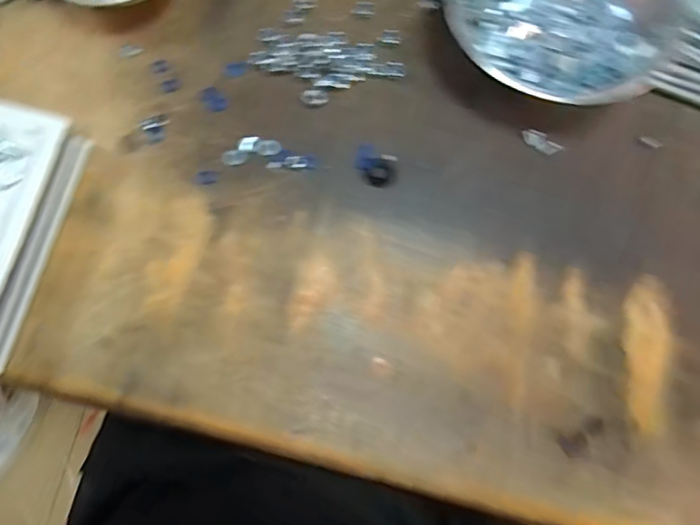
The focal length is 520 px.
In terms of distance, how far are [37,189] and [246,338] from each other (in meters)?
0.220

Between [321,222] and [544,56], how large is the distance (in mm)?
280

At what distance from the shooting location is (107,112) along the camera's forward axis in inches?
19.18

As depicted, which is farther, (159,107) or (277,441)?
(159,107)

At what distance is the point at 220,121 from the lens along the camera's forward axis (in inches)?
19.79

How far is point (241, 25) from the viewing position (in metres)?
0.515

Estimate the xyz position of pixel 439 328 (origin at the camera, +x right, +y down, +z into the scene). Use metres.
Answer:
(0.077, 0.057, 0.487)

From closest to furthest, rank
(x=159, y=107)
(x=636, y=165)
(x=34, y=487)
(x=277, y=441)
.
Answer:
(x=277, y=441)
(x=159, y=107)
(x=636, y=165)
(x=34, y=487)

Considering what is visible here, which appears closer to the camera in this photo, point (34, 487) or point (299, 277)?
point (299, 277)

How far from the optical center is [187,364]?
0.458 metres

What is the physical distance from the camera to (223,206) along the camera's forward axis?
0.484 m

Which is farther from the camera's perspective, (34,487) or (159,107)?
(34,487)

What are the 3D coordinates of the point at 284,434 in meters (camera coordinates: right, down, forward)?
(-0.057, 0.141, 0.450)

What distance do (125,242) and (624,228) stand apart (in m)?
0.473

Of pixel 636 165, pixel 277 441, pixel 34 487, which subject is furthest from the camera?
pixel 34 487

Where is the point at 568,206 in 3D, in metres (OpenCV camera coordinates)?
(0.207, -0.056, 0.528)

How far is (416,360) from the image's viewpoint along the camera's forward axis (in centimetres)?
47.8

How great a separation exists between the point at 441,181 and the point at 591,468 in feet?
0.893

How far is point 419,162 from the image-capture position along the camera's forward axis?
515 millimetres

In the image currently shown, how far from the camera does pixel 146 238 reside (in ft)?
1.544

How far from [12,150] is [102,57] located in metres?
0.146

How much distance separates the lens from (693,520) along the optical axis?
486 millimetres

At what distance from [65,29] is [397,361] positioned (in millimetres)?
475
